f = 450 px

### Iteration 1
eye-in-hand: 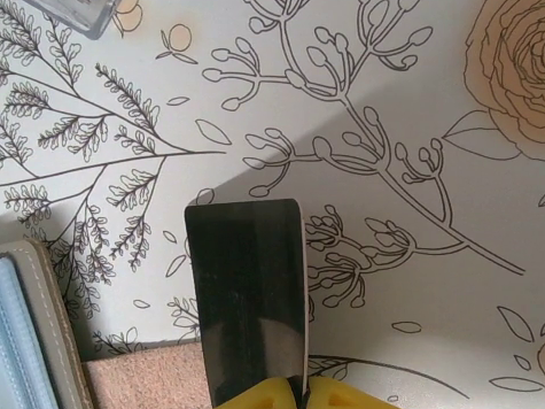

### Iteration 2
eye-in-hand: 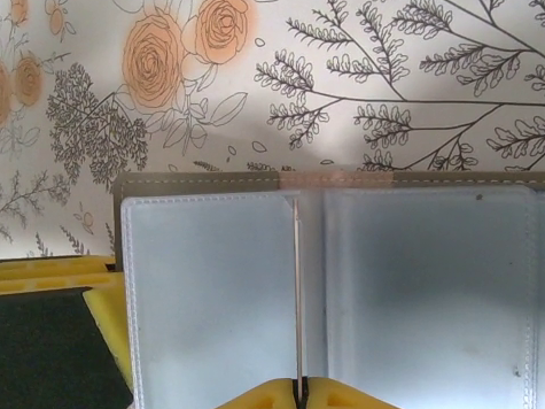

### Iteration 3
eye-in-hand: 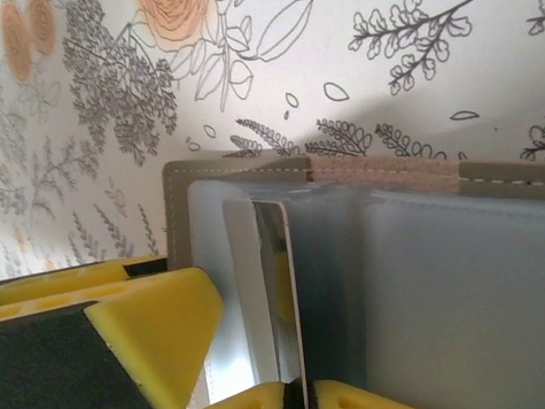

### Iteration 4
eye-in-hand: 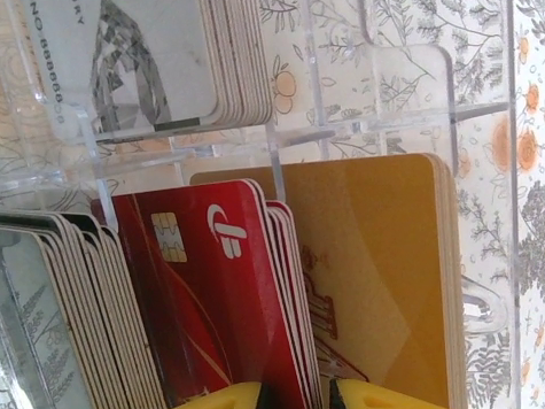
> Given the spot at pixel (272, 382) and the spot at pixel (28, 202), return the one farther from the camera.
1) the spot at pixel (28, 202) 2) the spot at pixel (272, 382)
1
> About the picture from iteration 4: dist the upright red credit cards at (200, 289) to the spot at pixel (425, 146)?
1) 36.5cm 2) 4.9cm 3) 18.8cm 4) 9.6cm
3
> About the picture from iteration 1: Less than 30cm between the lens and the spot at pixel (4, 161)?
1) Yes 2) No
1
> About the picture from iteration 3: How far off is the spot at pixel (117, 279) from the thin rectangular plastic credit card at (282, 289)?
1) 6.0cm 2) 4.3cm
1
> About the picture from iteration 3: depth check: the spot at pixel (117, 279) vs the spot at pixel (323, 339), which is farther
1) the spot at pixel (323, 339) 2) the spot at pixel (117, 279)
2
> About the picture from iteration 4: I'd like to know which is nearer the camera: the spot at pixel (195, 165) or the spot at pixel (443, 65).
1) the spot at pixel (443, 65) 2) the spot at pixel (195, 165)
2
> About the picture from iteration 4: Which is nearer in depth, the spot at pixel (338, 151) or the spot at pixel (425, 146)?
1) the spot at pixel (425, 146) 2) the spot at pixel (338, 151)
2
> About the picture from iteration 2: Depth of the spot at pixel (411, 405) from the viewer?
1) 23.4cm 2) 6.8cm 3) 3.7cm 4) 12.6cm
4
